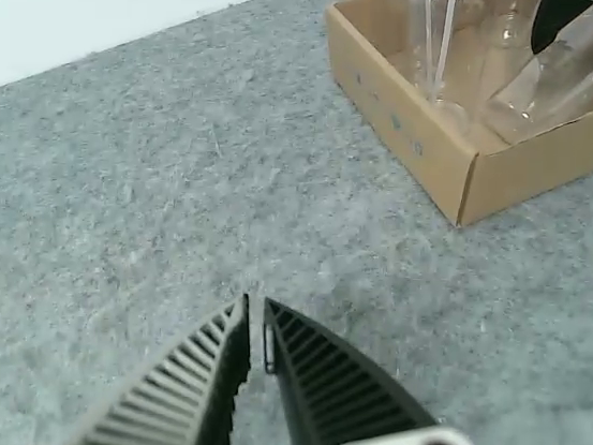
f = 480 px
### Distance from the spot at column 60, row 121 to the box wall @ column 409, row 129? A rough figure will do.
248 mm

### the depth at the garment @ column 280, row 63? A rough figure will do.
garment not found

